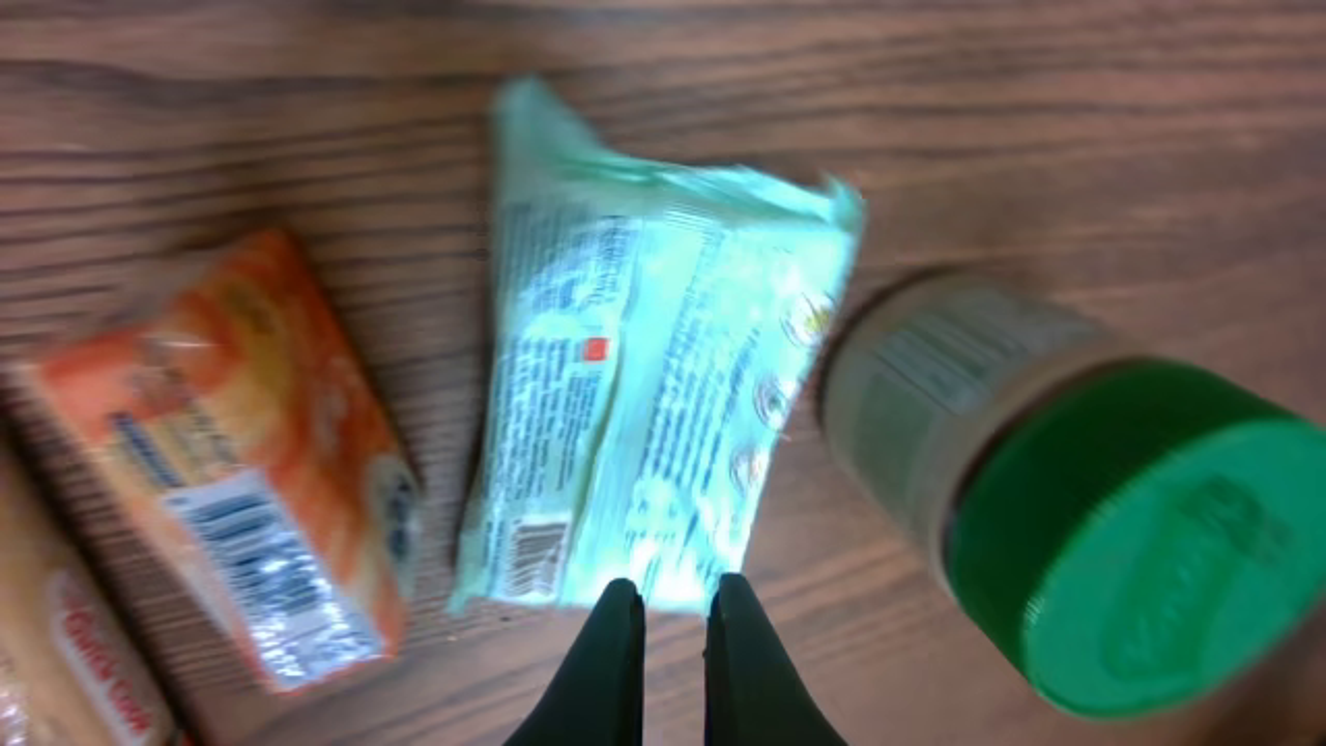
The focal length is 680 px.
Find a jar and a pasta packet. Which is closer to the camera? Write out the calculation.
Jar: pixel (1099, 485), depth ≈ 10.8 cm
Pasta packet: pixel (674, 266), depth ≈ 13.5 cm
Compare the depths: 10.8 < 13.5
Answer: jar
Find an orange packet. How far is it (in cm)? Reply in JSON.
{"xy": [214, 403], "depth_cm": 9.8}
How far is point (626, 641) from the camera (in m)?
0.074
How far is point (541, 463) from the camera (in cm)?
15.3
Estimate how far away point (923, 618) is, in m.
0.233
